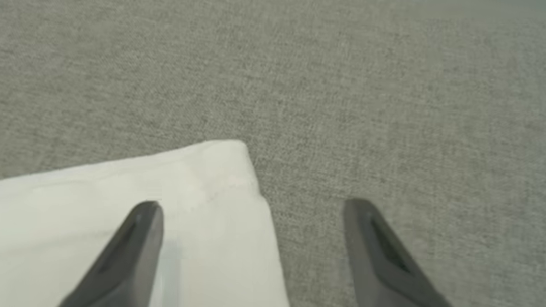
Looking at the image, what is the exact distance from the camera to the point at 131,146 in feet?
0.43

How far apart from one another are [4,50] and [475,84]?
161mm

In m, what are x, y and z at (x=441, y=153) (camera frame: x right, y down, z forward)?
(0.050, 0.000, 0.139)

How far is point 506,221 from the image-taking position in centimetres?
12.8

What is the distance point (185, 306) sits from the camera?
0.11m

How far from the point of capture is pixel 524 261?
122mm

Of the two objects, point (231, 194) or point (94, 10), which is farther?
point (94, 10)

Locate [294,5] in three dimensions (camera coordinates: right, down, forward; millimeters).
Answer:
(8, -57, 178)

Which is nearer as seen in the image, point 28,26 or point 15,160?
point 15,160

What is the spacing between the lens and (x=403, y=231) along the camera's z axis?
0.404ft

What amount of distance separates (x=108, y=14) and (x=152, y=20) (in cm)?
1.7

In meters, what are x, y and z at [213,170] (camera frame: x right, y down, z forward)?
(-0.017, 0.005, 0.130)

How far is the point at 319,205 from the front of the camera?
0.12 meters

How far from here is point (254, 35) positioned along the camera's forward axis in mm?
165

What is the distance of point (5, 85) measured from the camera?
0.463 ft

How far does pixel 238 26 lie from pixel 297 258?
0.09 metres

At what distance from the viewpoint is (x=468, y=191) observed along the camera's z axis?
0.13 m

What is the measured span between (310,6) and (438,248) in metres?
0.10

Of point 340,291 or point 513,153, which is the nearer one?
point 340,291

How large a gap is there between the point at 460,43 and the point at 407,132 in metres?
0.05

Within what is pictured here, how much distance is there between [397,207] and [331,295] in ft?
0.11
